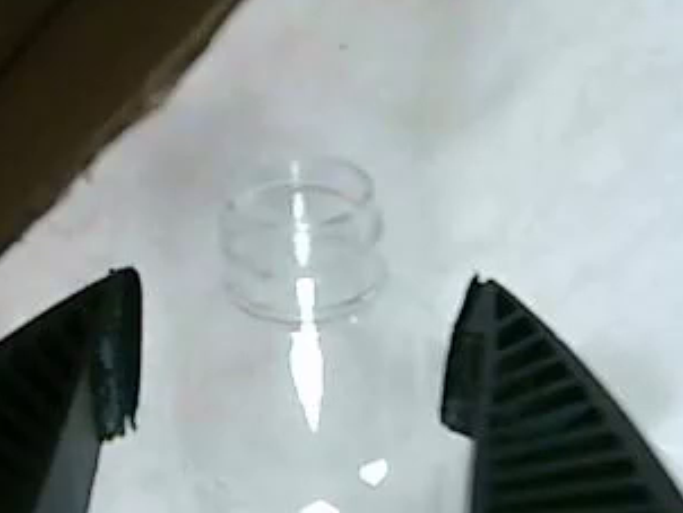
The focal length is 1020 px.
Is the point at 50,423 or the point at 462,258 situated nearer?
the point at 50,423

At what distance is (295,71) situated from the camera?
0.430 feet

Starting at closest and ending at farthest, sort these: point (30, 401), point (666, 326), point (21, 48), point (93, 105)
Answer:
point (93, 105) < point (30, 401) < point (21, 48) < point (666, 326)

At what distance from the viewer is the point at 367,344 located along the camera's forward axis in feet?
0.49

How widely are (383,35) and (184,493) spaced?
7.9 cm

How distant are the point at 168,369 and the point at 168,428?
0.42 inches

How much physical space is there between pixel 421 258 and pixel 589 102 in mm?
30

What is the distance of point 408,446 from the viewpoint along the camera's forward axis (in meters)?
0.16

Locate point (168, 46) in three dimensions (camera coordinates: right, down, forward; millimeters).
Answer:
(-13, -16, 77)

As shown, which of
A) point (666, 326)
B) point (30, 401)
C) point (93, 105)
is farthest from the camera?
point (666, 326)

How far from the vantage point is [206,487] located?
0.16 m

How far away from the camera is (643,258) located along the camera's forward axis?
0.478 ft

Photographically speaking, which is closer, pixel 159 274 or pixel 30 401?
pixel 30 401

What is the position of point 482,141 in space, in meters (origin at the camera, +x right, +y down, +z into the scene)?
(0.018, -0.015, 0.137)

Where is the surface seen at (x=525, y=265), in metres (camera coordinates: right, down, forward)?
(0.025, 0.001, 0.145)

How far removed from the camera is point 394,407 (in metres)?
0.15

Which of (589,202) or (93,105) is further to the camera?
(589,202)

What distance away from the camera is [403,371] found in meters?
0.15

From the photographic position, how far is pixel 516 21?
13.0 cm

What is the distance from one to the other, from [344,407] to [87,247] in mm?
46

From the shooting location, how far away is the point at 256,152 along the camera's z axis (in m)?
0.14

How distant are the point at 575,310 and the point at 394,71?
1.73 inches

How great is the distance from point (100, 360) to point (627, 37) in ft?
0.25
